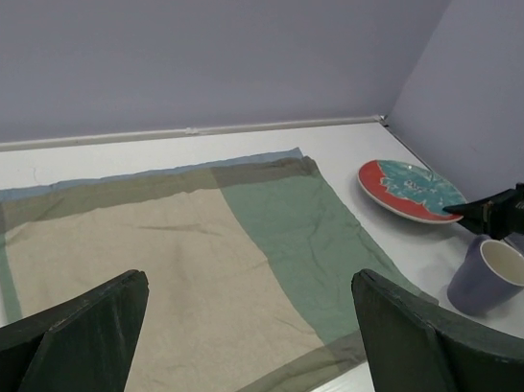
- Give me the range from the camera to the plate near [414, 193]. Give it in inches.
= 29.1
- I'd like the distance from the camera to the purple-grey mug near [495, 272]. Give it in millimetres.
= 504
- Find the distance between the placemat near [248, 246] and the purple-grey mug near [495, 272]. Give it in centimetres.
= 34.2
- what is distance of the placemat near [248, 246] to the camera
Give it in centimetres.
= 55.3
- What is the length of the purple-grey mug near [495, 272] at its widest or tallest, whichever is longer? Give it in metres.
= 0.115
